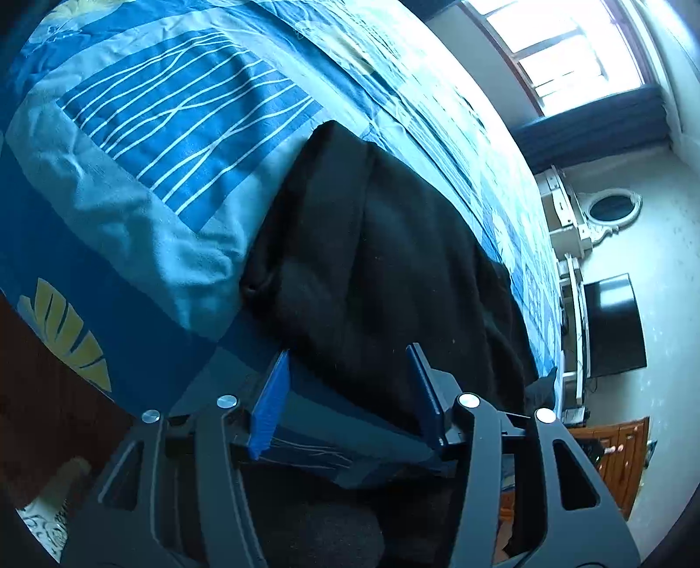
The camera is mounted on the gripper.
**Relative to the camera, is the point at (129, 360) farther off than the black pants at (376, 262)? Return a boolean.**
False

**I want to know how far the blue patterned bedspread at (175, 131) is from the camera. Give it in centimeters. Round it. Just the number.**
11

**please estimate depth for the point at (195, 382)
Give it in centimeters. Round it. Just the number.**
12

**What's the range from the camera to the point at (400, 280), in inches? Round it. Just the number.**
7

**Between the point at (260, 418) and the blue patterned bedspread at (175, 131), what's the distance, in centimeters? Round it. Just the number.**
15

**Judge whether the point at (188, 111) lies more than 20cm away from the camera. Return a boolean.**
False

